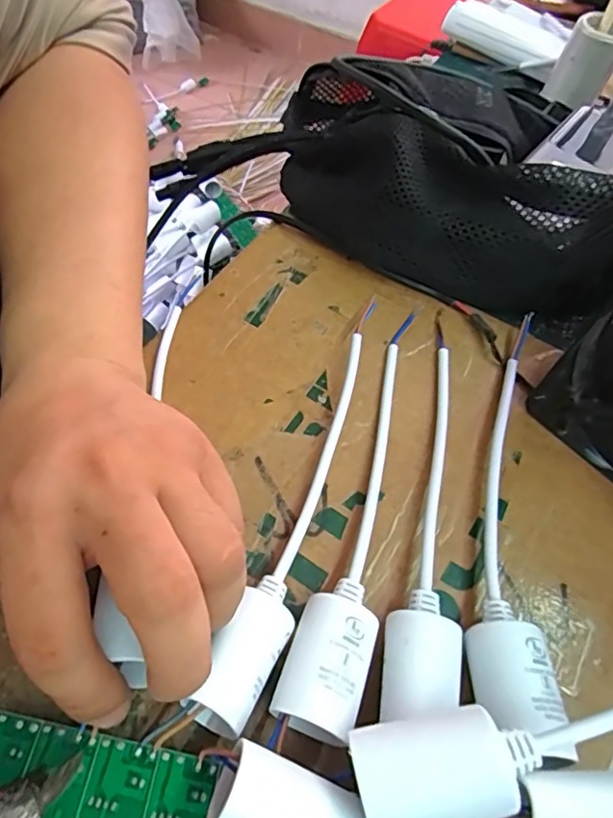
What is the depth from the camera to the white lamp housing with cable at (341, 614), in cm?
24.4
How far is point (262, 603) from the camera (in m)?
0.229
